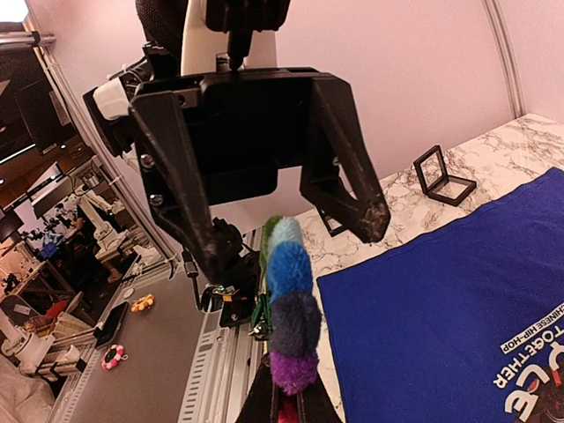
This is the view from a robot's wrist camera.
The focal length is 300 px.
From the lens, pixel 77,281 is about 3.09 m away.
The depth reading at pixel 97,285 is 3.15 m.
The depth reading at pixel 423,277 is 0.37 m.
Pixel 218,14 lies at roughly 0.11 m from the camera.
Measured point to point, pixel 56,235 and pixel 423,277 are 3.92 m apart.
